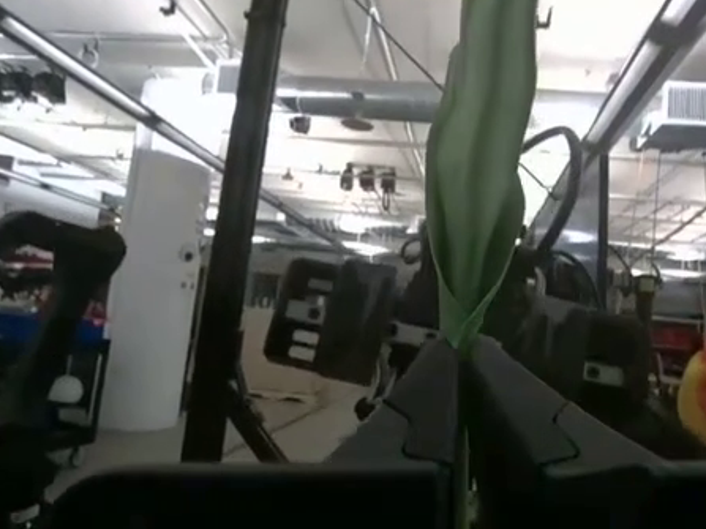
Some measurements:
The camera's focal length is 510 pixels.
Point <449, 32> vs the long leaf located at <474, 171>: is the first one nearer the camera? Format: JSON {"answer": false}
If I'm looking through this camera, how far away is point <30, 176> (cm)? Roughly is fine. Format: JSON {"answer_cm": 541}
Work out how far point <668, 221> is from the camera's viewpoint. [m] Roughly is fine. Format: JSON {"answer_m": 4.43}
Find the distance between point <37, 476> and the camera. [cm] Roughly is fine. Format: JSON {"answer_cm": 65}
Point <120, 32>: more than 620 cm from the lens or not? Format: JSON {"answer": false}
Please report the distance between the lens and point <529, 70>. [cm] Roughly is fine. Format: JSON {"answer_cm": 11}
